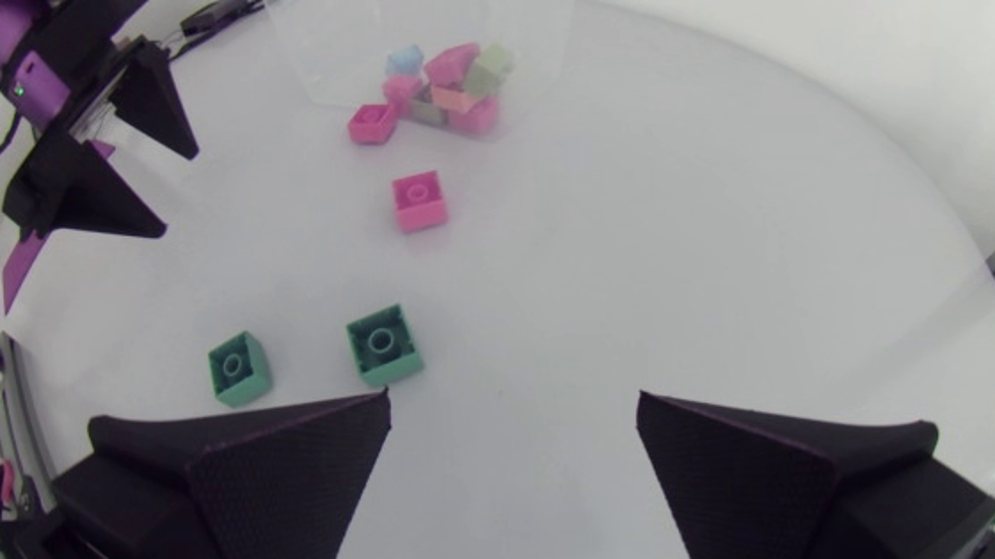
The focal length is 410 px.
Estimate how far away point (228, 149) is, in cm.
31.8
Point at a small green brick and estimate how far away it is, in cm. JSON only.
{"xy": [493, 64], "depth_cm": 24.8}
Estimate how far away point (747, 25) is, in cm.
43.4
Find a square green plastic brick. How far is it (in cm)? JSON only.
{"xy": [386, 357], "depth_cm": 19.3}
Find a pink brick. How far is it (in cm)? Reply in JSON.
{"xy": [421, 210], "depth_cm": 24.0}
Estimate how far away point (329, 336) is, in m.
0.216
